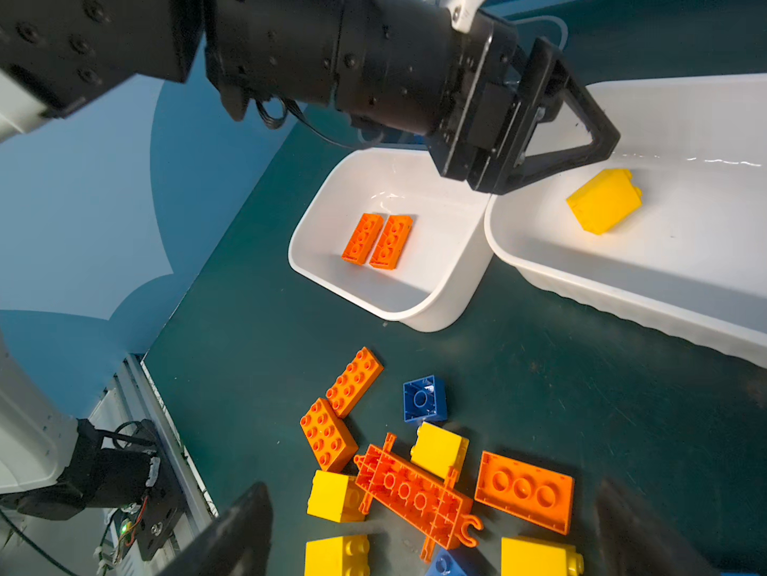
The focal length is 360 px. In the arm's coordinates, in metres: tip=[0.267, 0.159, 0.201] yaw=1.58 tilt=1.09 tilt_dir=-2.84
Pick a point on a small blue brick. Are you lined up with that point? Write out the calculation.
Small blue brick: pixel (424, 391)
Where the gripper would land if lowered vertically: (557, 516)
Error right in the image: about -0.092 m
Error up in the image: about 0.088 m
Image right, in the arm's axes = (cos(yaw), sin(yaw)) = (cos(1.58), sin(1.58)) = (-0.009, 1.000)
Image up, in the arm's axes = (-sin(yaw), cos(yaw)) = (-1.000, -0.009)
Move = error right * image right + error up * image up = -0.092 * (-0.009, 1.000) + 0.088 * (-1.000, -0.009) = (-0.087, -0.093) m
New position = tip + move = (0.267, 0.159) + (-0.087, -0.093) = (0.180, 0.066) m
Distance to move = sqrt((-0.087)^2 + (-0.093)^2) = 0.127 m
Lined up (within 0.02 m)? 0.127 >= 0.02, so no
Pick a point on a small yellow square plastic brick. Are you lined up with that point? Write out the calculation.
Small yellow square plastic brick: pixel (609, 196)
Where the gripper would land if lowered vertically: (557, 516)
Error right in the image: about 0.084 m
Error up in the image: about 0.207 m
Image right, in the arm's axes = (cos(yaw), sin(yaw)) = (cos(1.58), sin(1.58)) = (-0.009, 1.000)
Image up, in the arm's axes = (-sin(yaw), cos(yaw)) = (-1.000, -0.009)
Move = error right * image right + error up * image up = 0.084 * (-0.009, 1.000) + 0.207 * (-1.000, -0.009) = (-0.208, 0.082) m
New position = tip + move = (0.267, 0.159) + (-0.208, 0.082) = (0.059, 0.241) m
Distance to move = sqrt((-0.208)^2 + 0.082^2) = 0.224 m
Lined up (within 0.02 m)? 0.224 >= 0.02, so no
